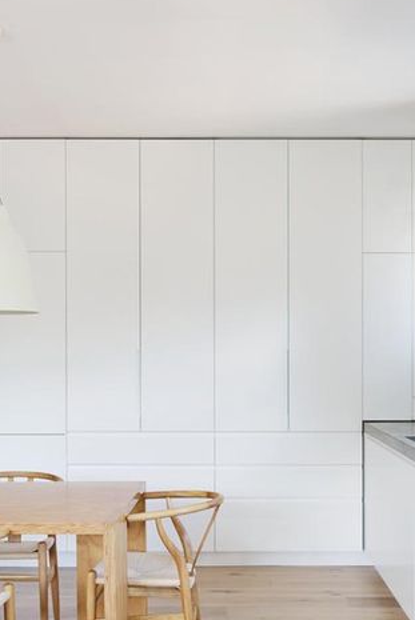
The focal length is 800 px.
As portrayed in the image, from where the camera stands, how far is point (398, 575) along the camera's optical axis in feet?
12.3

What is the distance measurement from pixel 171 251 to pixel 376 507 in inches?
77.3

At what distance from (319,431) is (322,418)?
8 centimetres

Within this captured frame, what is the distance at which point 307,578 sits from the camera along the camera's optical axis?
4.57 m

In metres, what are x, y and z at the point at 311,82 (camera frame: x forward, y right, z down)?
(4.06, 0.52, -1.13)

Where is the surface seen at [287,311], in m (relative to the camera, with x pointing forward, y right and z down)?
(4.93, 0.49, 0.01)

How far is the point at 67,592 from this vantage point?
437 centimetres

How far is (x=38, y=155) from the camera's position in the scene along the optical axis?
5.09 metres

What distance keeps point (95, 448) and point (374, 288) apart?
197cm

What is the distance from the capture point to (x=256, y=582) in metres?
4.50

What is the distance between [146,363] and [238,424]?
68 centimetres

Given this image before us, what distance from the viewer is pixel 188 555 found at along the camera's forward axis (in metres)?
3.22

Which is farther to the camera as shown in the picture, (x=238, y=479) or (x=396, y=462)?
(x=238, y=479)

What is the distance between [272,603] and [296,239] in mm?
2156

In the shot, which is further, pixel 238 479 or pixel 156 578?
pixel 238 479

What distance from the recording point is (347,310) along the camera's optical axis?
4.91m

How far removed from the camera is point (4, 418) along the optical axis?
497 centimetres

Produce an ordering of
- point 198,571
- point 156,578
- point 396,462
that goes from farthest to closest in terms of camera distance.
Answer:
point 198,571
point 396,462
point 156,578

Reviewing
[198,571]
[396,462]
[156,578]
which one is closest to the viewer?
[156,578]

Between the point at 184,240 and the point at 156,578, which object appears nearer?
the point at 156,578

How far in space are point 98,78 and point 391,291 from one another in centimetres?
212

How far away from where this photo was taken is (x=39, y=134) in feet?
16.5

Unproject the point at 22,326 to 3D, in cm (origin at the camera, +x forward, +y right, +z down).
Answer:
(501, -114, 10)
